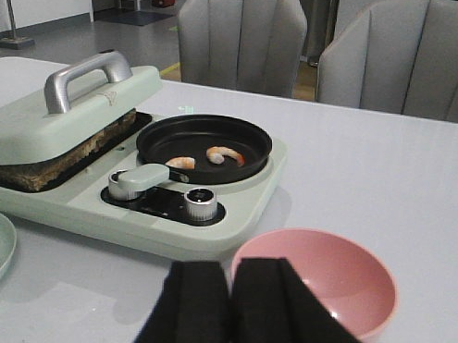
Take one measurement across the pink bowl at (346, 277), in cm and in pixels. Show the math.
Real size: about 12.7 cm
Edges: (252, 239), (394, 309)
Size in pixels = sqrt((394 - 252)^2 + (309 - 239)^2) = 158 px
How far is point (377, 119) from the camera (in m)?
0.849
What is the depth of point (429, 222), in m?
0.554
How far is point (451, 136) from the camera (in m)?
0.797
